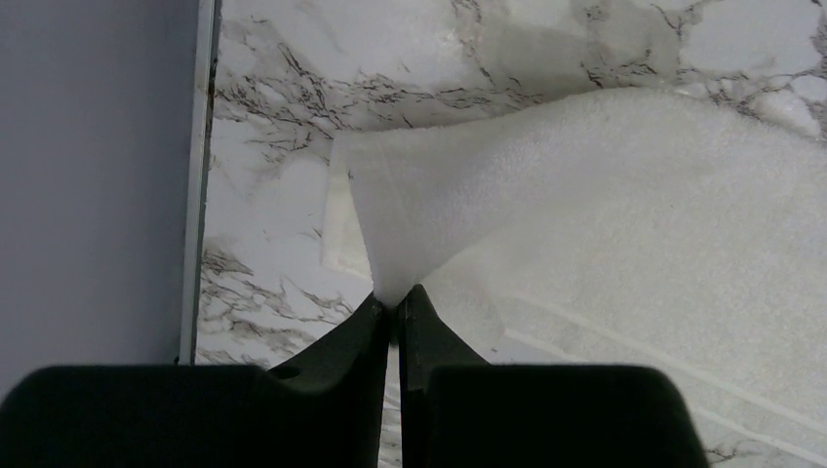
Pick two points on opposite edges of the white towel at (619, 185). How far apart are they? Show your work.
Physical size ~ 16.5 cm
Opposite edges: (562, 354), (653, 90)
Size in pixels = sqrt((653 - 562)**2 + (354 - 90)**2) = 279 px
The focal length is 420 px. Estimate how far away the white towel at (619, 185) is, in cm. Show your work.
Distance = focal length * physical size / size in pixels = 420 * 16.5 / 279 = 24.8 cm
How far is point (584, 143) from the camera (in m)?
0.216
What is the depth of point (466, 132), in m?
0.235
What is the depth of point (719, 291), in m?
0.240
